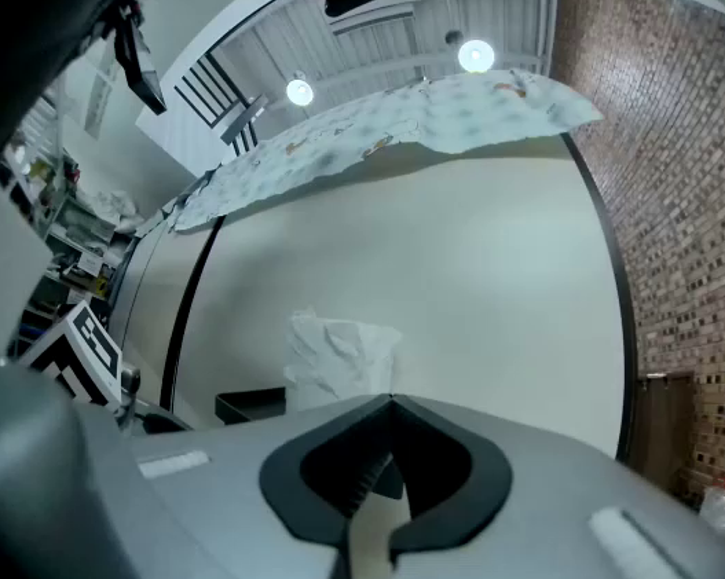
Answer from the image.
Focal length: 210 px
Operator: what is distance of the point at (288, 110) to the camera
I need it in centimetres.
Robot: 300.4
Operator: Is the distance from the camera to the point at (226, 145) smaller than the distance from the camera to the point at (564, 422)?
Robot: No.
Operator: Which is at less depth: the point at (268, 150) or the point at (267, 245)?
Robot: point at (267, 245)
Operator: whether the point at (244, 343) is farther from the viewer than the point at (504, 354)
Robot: Yes.
